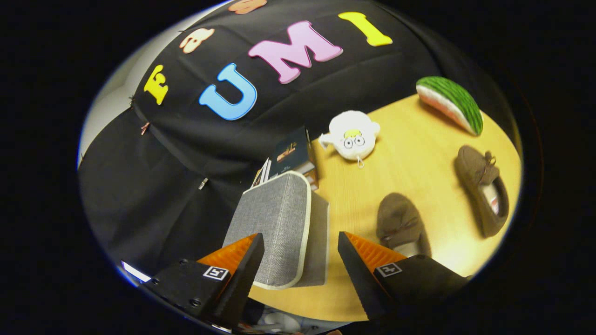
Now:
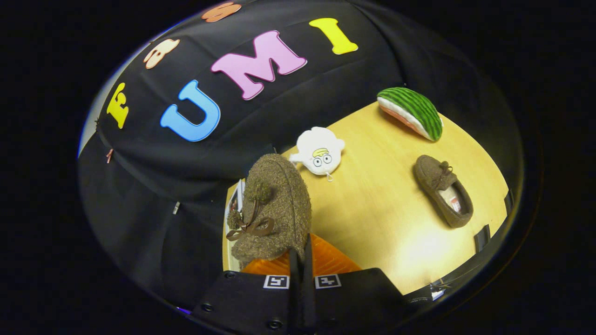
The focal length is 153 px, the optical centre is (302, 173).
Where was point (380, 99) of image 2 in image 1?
[418, 88]
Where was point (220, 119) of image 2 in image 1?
[257, 100]
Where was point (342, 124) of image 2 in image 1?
[378, 112]
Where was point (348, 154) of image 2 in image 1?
[383, 141]
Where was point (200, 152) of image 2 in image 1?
[235, 131]
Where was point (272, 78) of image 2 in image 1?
[308, 64]
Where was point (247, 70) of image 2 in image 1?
[284, 55]
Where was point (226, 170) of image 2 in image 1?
[257, 151]
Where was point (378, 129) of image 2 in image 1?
[417, 118]
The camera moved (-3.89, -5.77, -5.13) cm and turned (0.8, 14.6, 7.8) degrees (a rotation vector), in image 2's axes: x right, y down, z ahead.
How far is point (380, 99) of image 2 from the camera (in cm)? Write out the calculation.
Same point in image 1: (418, 88)
Lens distortion: too large to triangulate
Depth ≈ 44.7 cm
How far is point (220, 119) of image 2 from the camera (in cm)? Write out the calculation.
Same point in image 1: (257, 100)
Lens distortion: too large to triangulate
Depth ≈ 63.1 cm
